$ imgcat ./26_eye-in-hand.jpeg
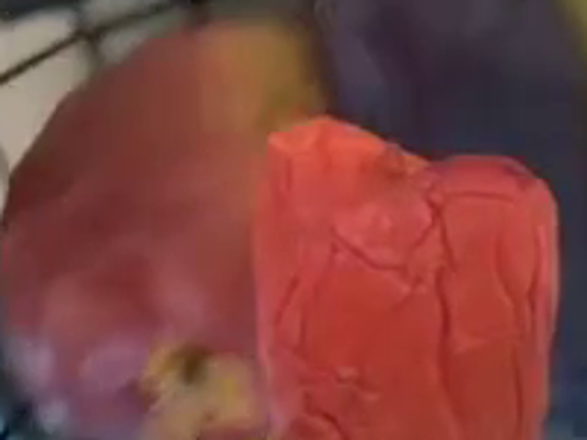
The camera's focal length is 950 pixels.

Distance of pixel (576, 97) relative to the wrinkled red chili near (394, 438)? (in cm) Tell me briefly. Around 9 cm, point to point.
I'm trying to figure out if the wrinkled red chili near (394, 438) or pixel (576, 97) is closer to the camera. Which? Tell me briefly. Going with the wrinkled red chili near (394, 438).
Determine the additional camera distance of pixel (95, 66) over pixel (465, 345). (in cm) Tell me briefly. Close to 14 cm.
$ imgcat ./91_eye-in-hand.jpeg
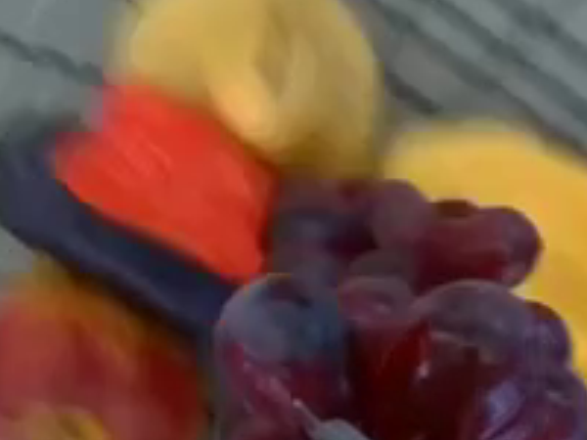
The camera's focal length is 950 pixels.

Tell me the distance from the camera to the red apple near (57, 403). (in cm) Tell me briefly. 23 cm from the camera.
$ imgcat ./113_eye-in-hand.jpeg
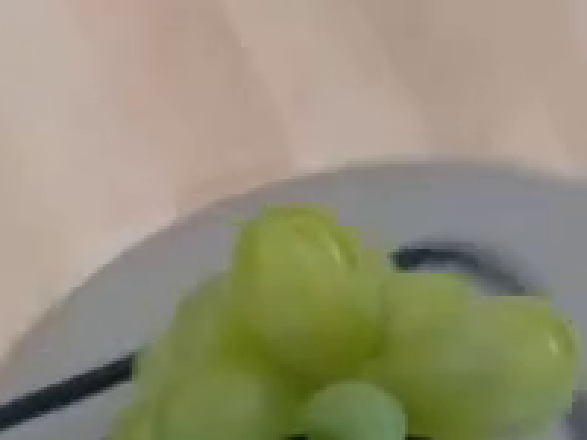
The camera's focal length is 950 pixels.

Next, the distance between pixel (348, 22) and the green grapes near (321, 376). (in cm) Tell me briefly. My estimate is 26 cm.
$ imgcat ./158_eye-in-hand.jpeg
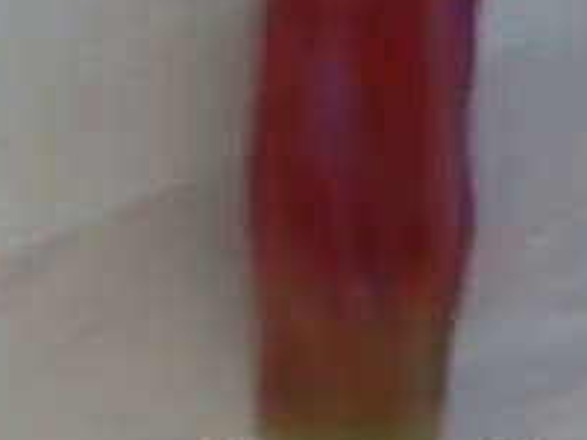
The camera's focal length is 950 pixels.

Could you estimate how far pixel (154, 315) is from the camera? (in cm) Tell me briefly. Roughly 17 cm.
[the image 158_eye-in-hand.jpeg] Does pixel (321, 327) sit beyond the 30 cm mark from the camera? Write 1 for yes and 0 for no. 0
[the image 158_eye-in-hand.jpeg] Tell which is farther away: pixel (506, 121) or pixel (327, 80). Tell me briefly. Pixel (506, 121) is deeper.
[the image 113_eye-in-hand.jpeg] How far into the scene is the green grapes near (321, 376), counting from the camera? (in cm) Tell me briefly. I'd say 11 cm.
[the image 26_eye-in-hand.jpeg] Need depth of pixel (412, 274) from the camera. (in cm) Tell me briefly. It's about 8 cm away.
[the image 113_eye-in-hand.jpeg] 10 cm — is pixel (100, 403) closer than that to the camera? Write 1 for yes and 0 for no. 0
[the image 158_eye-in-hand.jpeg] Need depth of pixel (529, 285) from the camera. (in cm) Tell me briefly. Depth: 18 cm.
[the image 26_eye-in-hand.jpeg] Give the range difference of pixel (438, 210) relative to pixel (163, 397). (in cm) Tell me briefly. Around -7 cm, I think.
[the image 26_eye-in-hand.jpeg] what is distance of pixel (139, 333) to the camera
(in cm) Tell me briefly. It's 15 cm away.
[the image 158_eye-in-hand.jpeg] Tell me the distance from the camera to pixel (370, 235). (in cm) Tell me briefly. Close to 15 cm.
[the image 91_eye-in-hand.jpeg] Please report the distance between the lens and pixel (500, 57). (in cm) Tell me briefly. That's 30 cm.
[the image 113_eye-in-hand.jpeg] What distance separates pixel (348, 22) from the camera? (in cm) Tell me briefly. The camera is 36 cm from pixel (348, 22).
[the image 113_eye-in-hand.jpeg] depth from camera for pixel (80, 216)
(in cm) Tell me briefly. About 32 cm from the camera.
